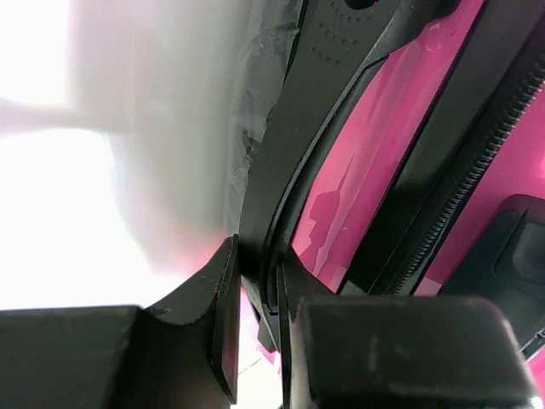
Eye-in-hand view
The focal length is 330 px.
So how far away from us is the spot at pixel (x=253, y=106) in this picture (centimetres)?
15.5 cm
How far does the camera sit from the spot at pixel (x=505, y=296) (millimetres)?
101 mm
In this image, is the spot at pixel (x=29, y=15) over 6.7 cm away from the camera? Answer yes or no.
Yes
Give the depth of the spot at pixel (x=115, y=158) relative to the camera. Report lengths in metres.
0.140 m
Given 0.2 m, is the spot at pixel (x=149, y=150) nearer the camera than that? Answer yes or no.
Yes
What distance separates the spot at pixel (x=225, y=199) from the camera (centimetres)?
20.4 cm
